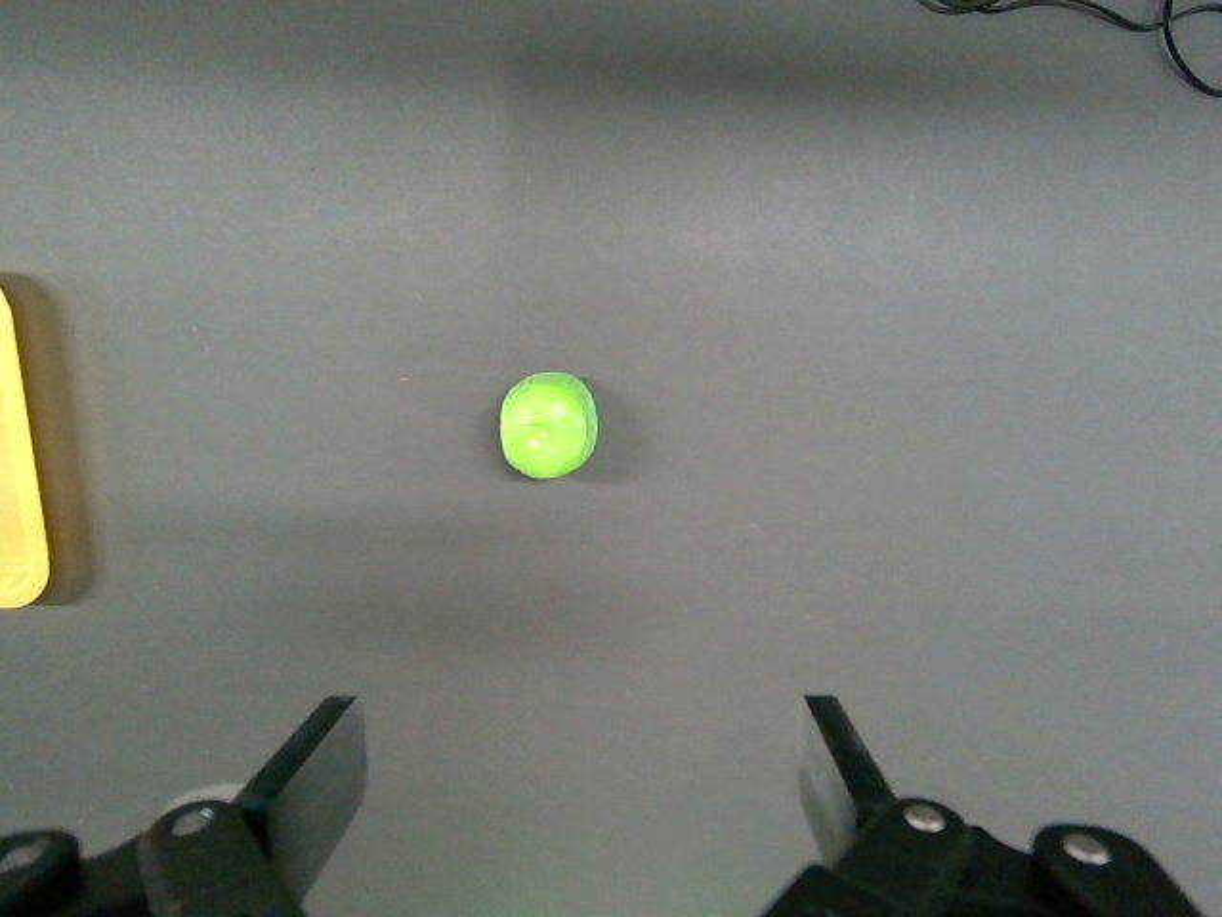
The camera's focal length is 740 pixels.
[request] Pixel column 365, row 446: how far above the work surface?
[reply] 0.0 centimeters
